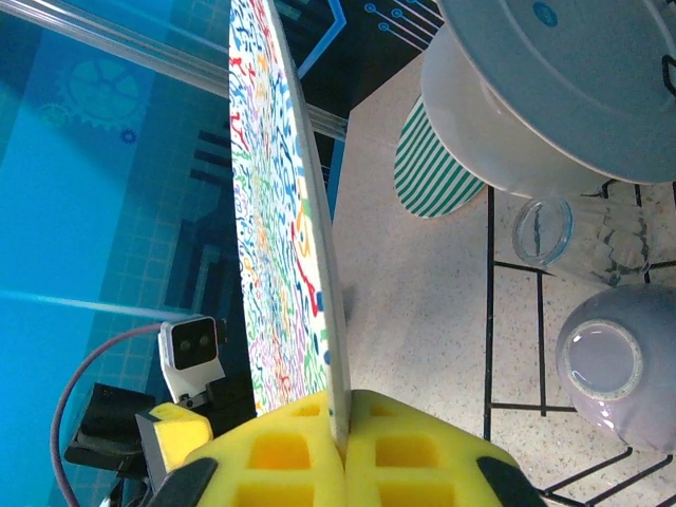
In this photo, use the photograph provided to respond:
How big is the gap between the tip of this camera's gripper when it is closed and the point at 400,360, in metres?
0.516

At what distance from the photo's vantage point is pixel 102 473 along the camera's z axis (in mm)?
689

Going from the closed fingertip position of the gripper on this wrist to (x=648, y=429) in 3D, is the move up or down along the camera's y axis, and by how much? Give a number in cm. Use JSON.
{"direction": "down", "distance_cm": 6.9}

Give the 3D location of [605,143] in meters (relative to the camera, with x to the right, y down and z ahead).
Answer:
(0.158, -0.068, 0.243)

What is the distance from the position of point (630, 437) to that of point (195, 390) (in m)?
0.332

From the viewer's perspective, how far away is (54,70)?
74.8cm

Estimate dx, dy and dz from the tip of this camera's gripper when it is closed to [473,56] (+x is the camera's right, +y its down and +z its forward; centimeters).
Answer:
(7.4, -14.8, 13.8)

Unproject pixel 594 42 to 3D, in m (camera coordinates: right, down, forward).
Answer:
(0.169, -0.143, 0.272)

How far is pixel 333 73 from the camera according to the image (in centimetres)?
82.5

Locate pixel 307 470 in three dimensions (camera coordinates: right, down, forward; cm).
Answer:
(-0.5, 3.1, 6.0)

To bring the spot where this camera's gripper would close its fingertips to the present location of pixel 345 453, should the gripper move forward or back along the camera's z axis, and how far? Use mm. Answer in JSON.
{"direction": "back", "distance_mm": 28}

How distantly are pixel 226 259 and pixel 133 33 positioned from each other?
1.549ft

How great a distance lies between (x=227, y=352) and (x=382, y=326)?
0.369 metres

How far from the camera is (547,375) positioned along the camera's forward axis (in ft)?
1.278

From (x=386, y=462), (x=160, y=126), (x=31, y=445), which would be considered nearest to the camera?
(x=386, y=462)

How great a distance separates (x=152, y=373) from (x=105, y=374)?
0.080 meters

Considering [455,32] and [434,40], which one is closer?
[455,32]

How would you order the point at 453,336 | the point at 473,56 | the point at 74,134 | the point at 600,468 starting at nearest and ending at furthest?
the point at 473,56 → the point at 600,468 → the point at 453,336 → the point at 74,134

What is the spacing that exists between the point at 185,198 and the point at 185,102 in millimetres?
201

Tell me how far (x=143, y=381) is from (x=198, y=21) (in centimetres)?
67.0

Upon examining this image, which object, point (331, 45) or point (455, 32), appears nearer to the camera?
point (455, 32)

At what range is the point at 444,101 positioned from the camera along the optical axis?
343mm

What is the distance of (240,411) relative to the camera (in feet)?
1.223

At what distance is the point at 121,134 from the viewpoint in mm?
792

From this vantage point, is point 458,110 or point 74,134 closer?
point 458,110

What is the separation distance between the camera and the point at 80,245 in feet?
2.432

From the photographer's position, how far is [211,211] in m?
0.859
